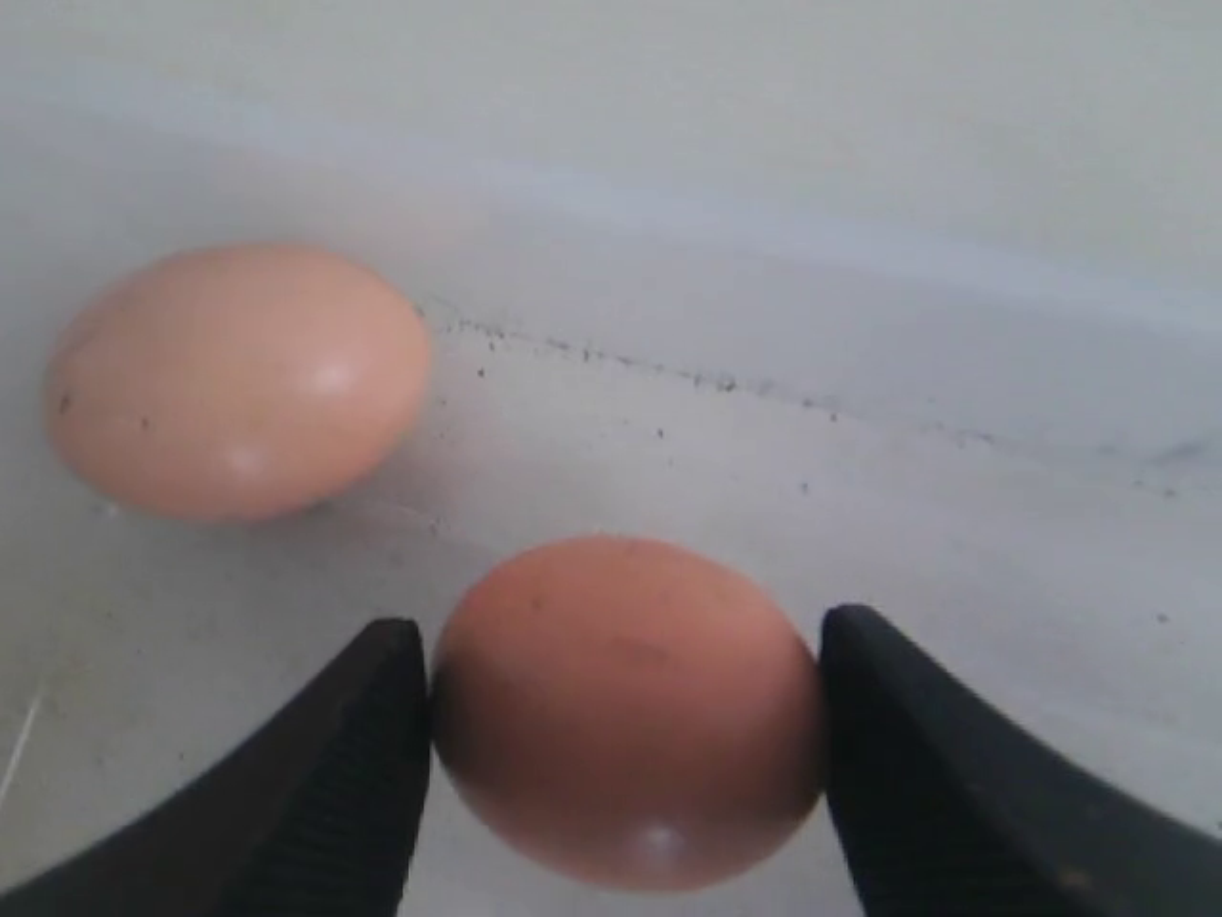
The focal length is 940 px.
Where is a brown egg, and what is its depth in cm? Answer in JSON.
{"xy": [631, 698], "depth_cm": 9.3}
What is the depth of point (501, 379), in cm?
16.6
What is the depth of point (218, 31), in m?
0.190
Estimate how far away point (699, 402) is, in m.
0.161
